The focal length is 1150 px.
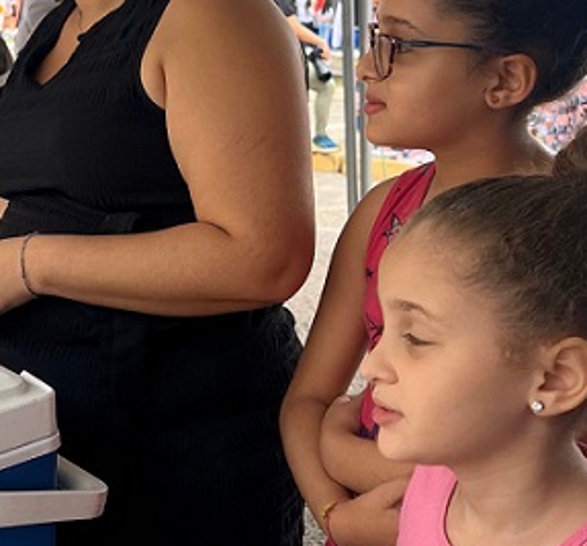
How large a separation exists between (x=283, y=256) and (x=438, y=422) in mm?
316

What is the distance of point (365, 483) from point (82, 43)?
58 centimetres

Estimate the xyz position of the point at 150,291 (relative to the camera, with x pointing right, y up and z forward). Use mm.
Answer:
(-147, -19, 1175)

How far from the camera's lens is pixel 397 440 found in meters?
0.95

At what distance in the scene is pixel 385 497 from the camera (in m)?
1.23

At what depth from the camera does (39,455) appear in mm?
876

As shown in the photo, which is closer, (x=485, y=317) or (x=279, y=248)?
(x=485, y=317)

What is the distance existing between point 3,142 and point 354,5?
4197 mm

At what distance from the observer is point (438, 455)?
0.96 m

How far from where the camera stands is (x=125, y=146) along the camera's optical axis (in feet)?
4.01

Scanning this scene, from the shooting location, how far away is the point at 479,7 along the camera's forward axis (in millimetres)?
1290

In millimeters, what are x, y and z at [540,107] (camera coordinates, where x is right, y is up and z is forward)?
(294, 198, 1396)

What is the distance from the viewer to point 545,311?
3.06ft

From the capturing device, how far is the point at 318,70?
9.75 m

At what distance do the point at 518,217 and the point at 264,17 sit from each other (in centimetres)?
40

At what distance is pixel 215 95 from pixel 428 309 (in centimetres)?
35

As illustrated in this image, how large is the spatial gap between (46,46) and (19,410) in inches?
26.0

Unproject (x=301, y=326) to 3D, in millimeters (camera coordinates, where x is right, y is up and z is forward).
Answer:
(30, -213, 4692)

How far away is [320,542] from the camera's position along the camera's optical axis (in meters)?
3.05
